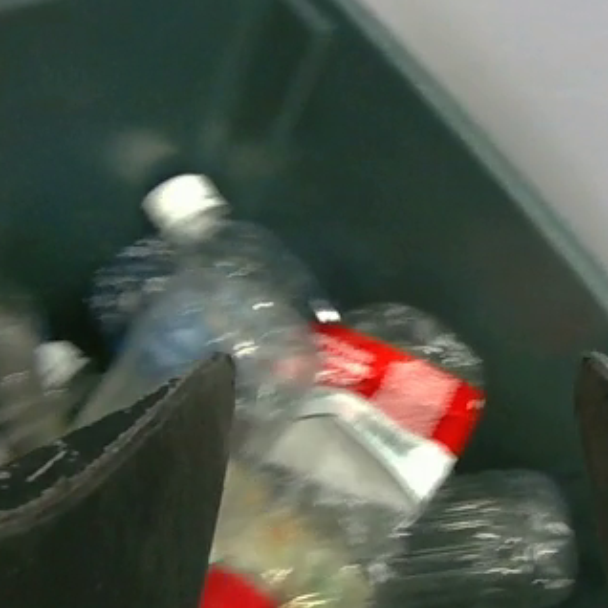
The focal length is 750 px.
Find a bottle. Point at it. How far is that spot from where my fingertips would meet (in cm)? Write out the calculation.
Where the fingertips would meet: at (405, 373), depth ≈ 14.9 cm
Bottle: at (209, 310), depth ≈ 25.7 cm
Forward = object depth - fingertip depth = 25.7 - 14.9 = 10.8 cm
Right of the fingertips ≈ -6.9 cm
Down from the fingertips ≈ -0.7 cm
Total distance = sqrt(forward^2 + right^2 + down^2) = sqrt(10.8^2 + (-6.9)^2 + (-0.7)^2) = 12.8 cm
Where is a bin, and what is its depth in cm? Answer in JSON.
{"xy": [6, 115], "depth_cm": 26.9}
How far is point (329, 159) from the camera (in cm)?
35.3
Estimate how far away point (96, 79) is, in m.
0.290
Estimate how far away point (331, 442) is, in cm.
29.3
